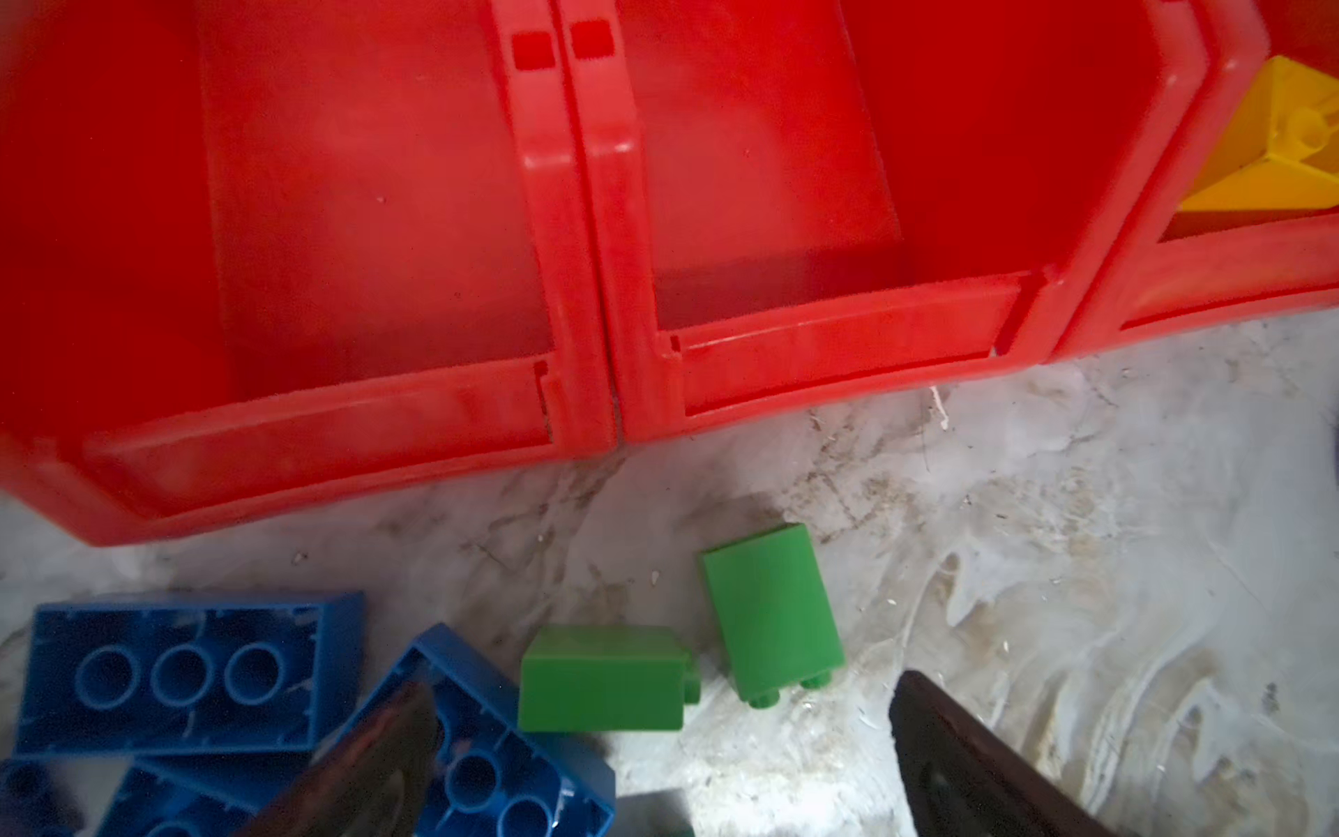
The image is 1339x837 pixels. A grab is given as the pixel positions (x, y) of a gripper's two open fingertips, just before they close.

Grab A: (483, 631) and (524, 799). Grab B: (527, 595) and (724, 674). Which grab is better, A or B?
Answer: B

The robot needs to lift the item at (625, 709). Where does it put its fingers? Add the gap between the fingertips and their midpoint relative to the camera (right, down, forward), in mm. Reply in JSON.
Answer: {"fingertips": [[613, 739], [619, 587]], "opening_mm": 38, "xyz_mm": [-13, 58, 133]}

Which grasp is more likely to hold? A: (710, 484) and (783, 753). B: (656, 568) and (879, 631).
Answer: A

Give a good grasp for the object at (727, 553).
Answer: [[695, 502], [845, 700]]

